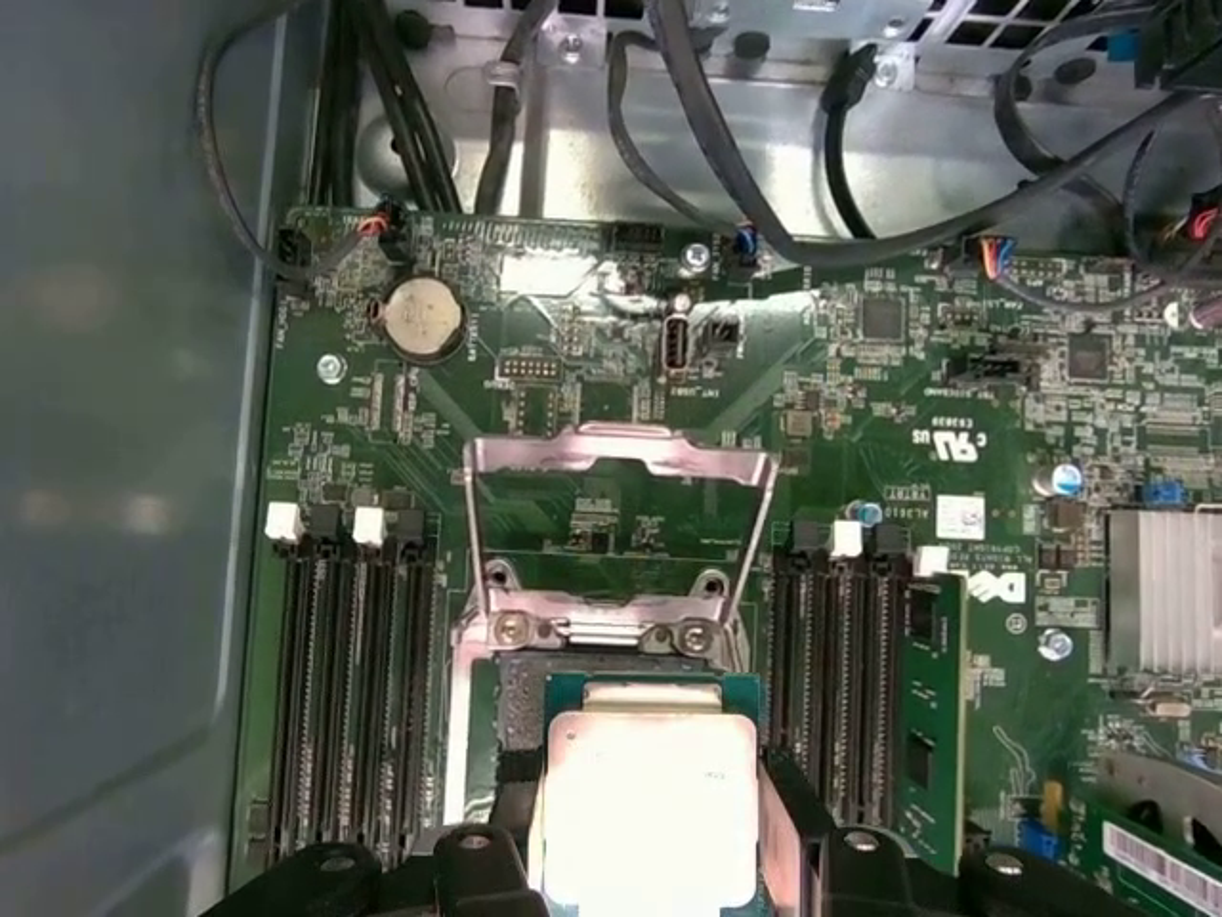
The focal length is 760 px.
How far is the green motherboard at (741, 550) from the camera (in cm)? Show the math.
True size ≈ 22.5 cm
Edge pixels: (258, 550), (1108, 550)
Size in pixels = 1108 - 258 = 850 px
Depth = focal length × true size / size in pixels = 760 × 22.5 / 850 = 20.1 cm
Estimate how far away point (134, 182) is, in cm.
13.7
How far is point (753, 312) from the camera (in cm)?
20.5
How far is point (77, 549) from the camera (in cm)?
12.8
